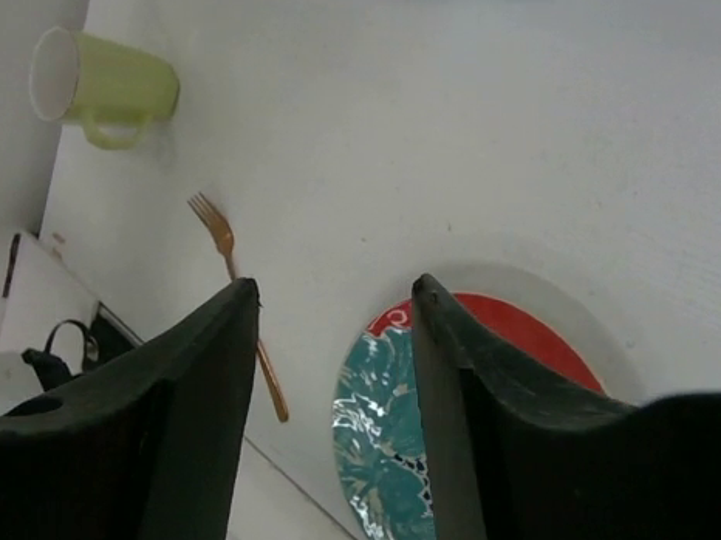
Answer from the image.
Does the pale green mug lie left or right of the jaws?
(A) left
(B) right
A

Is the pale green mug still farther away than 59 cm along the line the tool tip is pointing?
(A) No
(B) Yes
A

